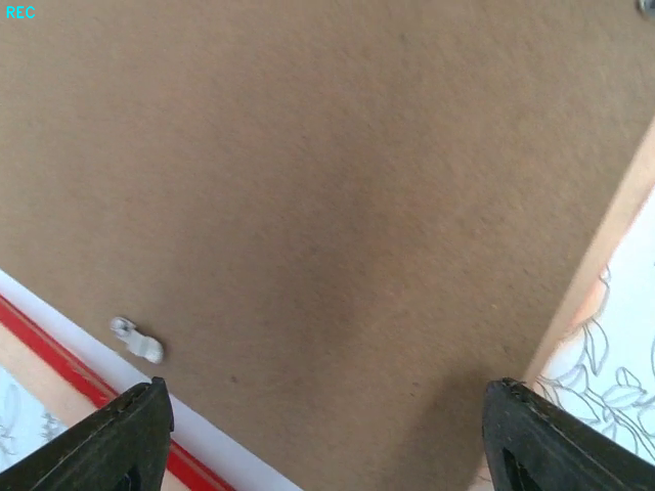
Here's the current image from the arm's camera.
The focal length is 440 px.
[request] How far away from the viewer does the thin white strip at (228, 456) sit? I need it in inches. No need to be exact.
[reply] Around 6in
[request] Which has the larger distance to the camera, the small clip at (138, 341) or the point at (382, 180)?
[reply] The small clip at (138, 341)
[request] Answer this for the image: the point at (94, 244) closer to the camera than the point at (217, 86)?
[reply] No
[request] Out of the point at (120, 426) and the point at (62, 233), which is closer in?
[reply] The point at (120, 426)
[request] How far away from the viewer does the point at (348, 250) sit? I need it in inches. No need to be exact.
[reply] Around 5in
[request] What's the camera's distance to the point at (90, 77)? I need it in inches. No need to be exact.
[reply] Around 6in
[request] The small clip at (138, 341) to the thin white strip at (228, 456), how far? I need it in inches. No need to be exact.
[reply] Around 2in
